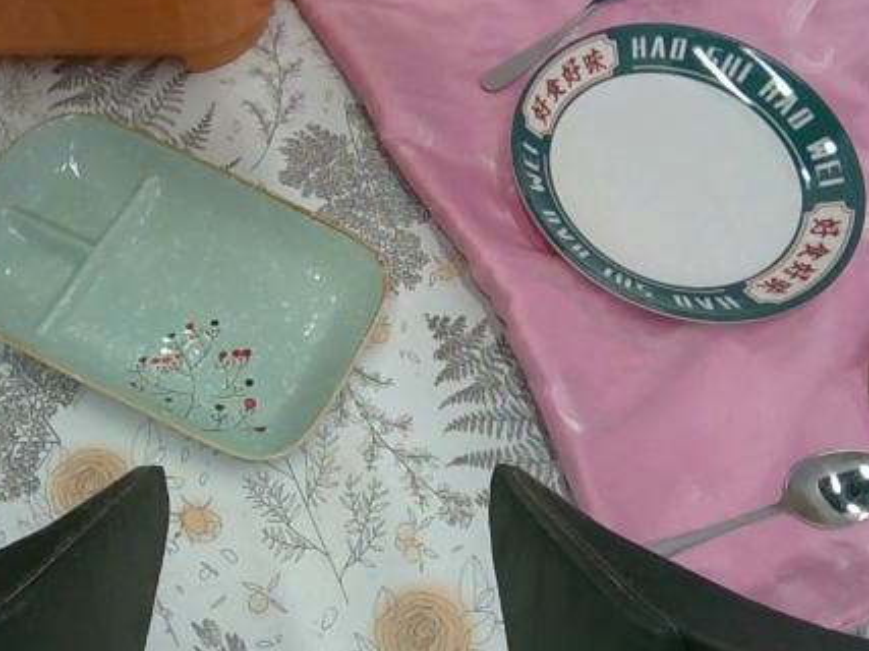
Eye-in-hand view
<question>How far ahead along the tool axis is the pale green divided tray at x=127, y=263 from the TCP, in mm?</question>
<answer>237 mm</answer>
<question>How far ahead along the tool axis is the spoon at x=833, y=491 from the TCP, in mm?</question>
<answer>125 mm</answer>
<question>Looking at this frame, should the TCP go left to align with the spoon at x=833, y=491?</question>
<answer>No</answer>
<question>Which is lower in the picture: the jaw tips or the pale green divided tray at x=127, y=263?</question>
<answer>The jaw tips</answer>
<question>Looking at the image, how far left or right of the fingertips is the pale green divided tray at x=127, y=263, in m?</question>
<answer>0.109 m left</answer>
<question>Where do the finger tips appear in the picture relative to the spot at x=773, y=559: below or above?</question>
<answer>Above</answer>
